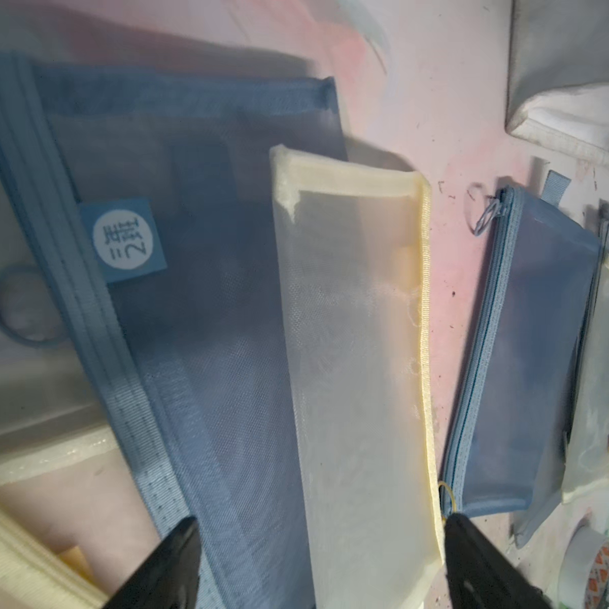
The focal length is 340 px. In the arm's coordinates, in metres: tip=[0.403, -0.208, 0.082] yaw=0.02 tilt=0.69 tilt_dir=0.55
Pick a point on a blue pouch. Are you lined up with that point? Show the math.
Blue pouch: at (189, 295)
Going straight down, the gripper lands at: (243, 438)
Offset right in the picture ~ -0.019 m
Offset up in the picture ~ 0.056 m
Picture right, in the arm's axes = (cos(yaw), sin(yaw)) = (cos(0.02), sin(0.02)) = (1.000, 0.020)
Picture up, in the arm's axes = (-sin(yaw), cos(yaw)) = (-0.020, 1.000)
Move = offset right * picture right + offset up * picture up = -0.019 * (1.000, 0.020) + 0.056 * (-0.020, 1.000) = (-0.020, 0.056) m
New position = tip + move = (0.403, -0.208) + (-0.020, 0.056) = (0.383, -0.152) m
Length of the move = sqrt((-0.020)**2 + 0.056**2) = 0.059 m
Lined up (within 0.02 m)? 0.059 >= 0.02, so no
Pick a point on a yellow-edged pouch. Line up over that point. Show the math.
Yellow-edged pouch: at (352, 342)
Going straight down, the gripper lands at: (243, 438)
Offset right in the picture ~ 0.059 m
Offset up in the picture ~ 0.031 m
Picture right, in the arm's axes = (cos(yaw), sin(yaw)) = (cos(0.02), sin(0.02)) = (1.000, 0.020)
Picture up, in the arm's axes = (-sin(yaw), cos(yaw)) = (-0.020, 1.000)
Move = offset right * picture right + offset up * picture up = 0.059 * (1.000, 0.020) + 0.031 * (-0.020, 1.000) = (0.058, 0.032) m
New position = tip + move = (0.403, -0.208) + (0.058, 0.032) = (0.461, -0.176) m
Length of the move = sqrt(0.058**2 + 0.032**2) = 0.066 m
Lined up before moving (within 0.02 m)? 0.066 >= 0.02, so no
